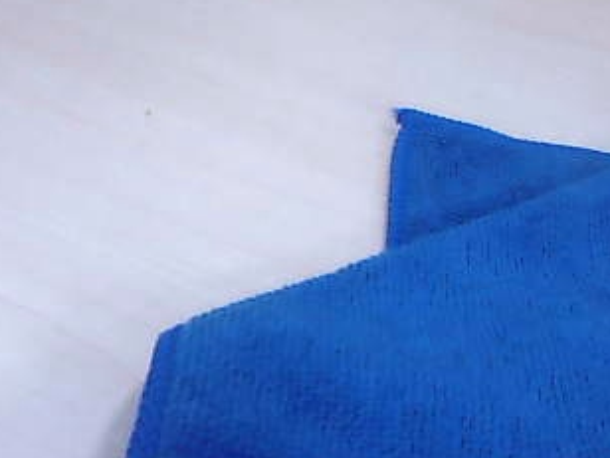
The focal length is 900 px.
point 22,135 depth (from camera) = 26.0 centimeters
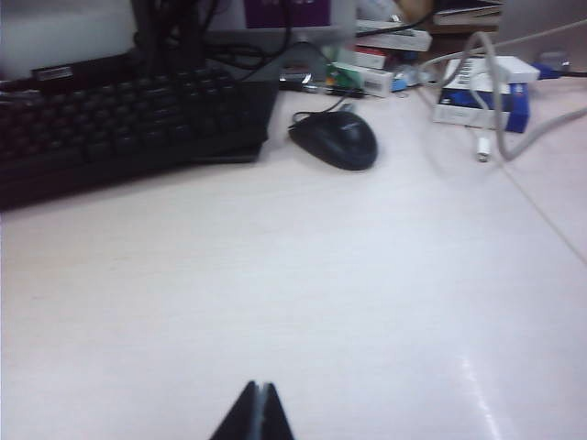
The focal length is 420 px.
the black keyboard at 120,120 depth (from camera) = 40.2 centimeters
